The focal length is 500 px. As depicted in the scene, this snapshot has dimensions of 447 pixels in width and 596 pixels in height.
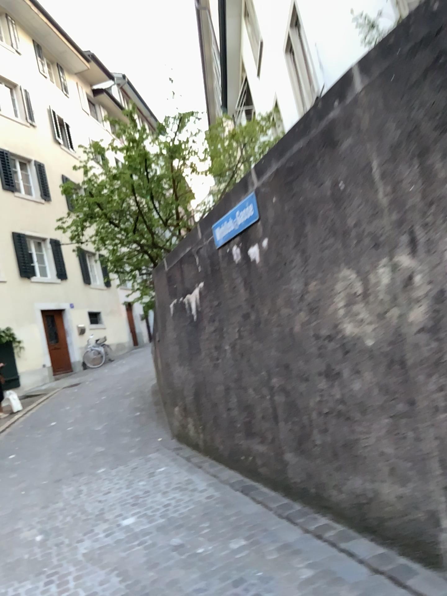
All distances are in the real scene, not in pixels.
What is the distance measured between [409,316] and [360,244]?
48 centimetres

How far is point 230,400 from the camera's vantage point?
4309mm

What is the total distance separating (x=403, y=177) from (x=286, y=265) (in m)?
1.16

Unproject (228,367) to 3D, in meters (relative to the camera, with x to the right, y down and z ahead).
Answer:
(0.05, 0.66, 4.31)

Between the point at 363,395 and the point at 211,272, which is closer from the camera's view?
the point at 363,395

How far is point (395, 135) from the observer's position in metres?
2.29

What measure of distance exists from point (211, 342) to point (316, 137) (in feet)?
7.55

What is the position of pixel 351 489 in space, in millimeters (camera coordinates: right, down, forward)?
(724, 1106, 2803)

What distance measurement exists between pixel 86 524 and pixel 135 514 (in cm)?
40

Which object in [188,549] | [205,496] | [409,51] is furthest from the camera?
[205,496]

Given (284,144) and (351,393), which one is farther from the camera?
(284,144)

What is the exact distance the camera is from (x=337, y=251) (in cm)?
278

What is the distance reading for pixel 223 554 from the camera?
2.93 meters

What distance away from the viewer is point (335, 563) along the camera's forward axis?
2.56 metres

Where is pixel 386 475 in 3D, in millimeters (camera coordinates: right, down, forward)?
(826, 923, 2516)

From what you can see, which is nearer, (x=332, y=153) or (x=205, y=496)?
(x=332, y=153)

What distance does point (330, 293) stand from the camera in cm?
287

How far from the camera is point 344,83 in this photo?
2615 mm

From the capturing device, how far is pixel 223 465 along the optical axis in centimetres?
456

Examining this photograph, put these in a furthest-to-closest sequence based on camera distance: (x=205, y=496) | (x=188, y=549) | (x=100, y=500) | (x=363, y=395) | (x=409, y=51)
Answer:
(x=100, y=500)
(x=205, y=496)
(x=188, y=549)
(x=363, y=395)
(x=409, y=51)

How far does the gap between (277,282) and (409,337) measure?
1259 mm

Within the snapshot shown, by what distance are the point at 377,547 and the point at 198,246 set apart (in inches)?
116

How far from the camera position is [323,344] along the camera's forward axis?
9.75 ft
